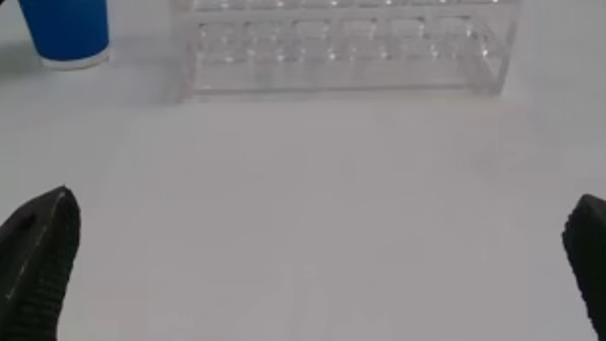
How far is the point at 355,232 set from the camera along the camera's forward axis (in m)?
0.351

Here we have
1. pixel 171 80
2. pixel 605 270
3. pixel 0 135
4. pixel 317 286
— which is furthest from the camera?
pixel 171 80

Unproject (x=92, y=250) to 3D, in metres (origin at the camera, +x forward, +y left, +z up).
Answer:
(0.334, 0.113, -0.043)

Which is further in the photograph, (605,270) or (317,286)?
(317,286)

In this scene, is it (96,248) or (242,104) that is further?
(242,104)

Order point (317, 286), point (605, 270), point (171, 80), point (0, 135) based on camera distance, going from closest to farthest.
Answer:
point (605, 270) → point (317, 286) → point (0, 135) → point (171, 80)

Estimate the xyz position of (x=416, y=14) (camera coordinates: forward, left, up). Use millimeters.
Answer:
(461, -78, 106)

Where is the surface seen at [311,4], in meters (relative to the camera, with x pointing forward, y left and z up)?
(0.453, -0.005, 0.112)

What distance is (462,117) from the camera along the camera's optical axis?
1.488 feet

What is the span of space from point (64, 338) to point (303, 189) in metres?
0.162

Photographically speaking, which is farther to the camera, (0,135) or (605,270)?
(0,135)

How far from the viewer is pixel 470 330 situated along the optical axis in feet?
0.969

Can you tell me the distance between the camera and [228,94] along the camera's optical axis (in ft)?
1.569

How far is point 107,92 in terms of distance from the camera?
480 mm

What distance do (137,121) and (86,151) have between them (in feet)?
0.153

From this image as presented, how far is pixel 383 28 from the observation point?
0.464 metres

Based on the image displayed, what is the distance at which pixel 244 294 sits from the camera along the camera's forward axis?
0.310 meters

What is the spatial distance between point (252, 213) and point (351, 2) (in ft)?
0.588

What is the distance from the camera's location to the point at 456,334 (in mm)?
293

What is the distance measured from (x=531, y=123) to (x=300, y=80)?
0.164m

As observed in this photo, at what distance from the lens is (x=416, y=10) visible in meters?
0.459

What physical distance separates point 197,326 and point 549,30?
0.431 metres

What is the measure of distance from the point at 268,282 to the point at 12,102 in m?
0.271
